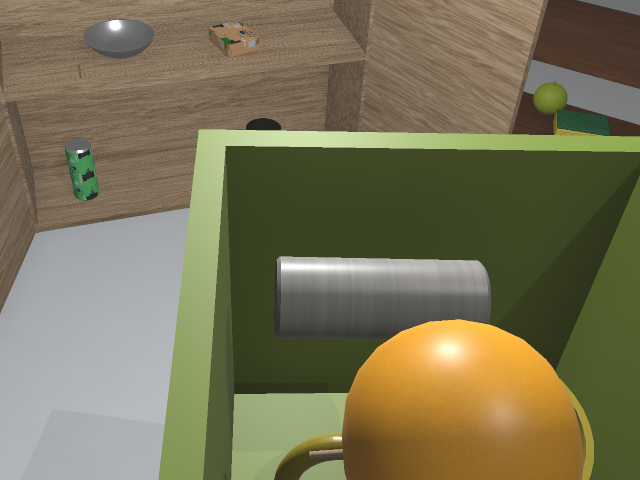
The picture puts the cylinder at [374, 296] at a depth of 29 centimetres.
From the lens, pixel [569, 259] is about 36 centimetres away.
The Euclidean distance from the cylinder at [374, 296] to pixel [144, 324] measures 118 centimetres.
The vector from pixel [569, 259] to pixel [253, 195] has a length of 15 centimetres.
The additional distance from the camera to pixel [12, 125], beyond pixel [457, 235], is 107 centimetres.
